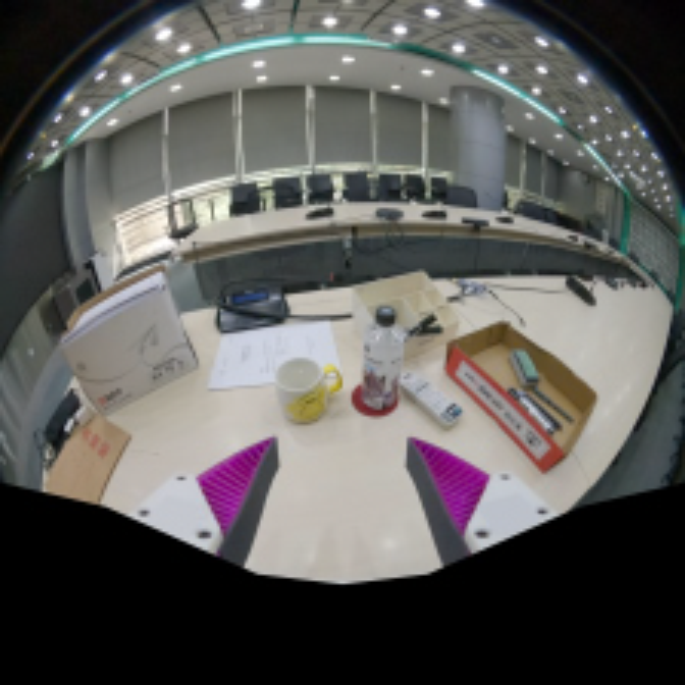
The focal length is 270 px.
> Compute the depth of the pale beige worktop at (x=337, y=490) in camera coordinates. Give it in cm. A rough figure will do.
~36 centimeters
> what depth is point (x=148, y=292) at
Give it in cm. A rough figure will do.
~42 centimeters
> Which one is less deep in the scene, point (x=524, y=304) or point (x=304, y=221)?
Point (x=524, y=304)
> Does point (x=221, y=136) fall at a range of less than 780 centimeters from the camera? Reply YES or NO.
YES
> what is distance of point (x=389, y=469) to the camera
Give it in cm. A rough figure will do.
~39 centimeters
> Who is nearer to the camera, point (x=359, y=178) or point (x=313, y=536)?
Point (x=313, y=536)
